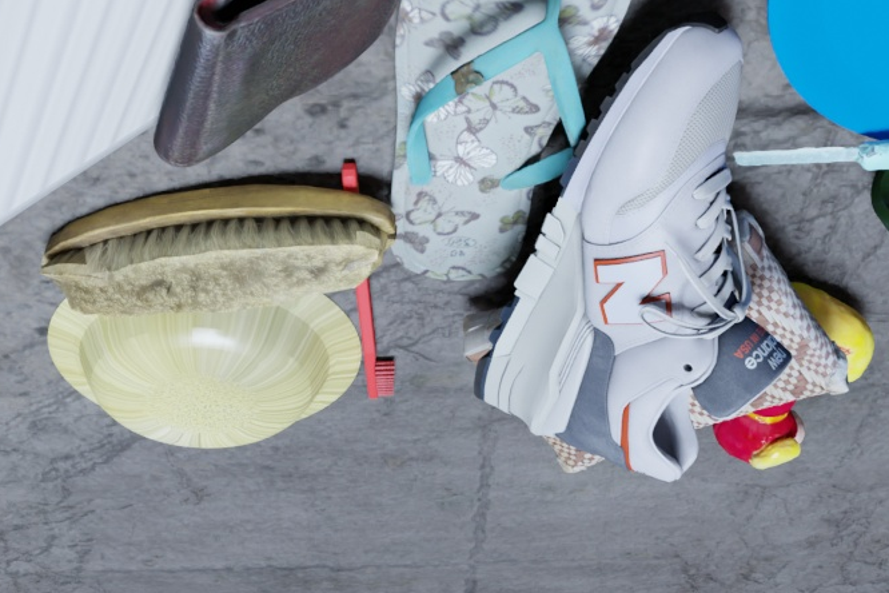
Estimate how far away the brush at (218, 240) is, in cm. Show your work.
Edges: (41, 260), (396, 231)
Physical span across the line of sight: about 18.4 cm
Span in the image = sqrt((396 - 41)^2 + (260 - 231)^2) = 356 px
Focal length: about 1220 px
Depth = focal length * physical span / span in the image = 1220 * 18.4 / 356 = 63.1 cm
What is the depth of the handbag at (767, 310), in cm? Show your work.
Edges: (555, 459), (799, 297)
Physical span across the line of sight: about 16.3 cm
Span in the image = sqrt((799 - 555)^2 + (459 - 297)^2) = 293 px
Depth = focal length * physical span / span in the image = 1220 * 16.3 / 293 = 67.9 cm
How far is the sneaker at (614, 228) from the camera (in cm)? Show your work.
Edges: (730, 29), (543, 435)
Physical span across the line of sight: about 21.0 cm
Span in the image = sqrt((730 - 543)^2 + (435 - 29)^2) = 447 px
Depth = focal length * physical span / span in the image = 1220 * 21.0 / 447 = 57.3 cm
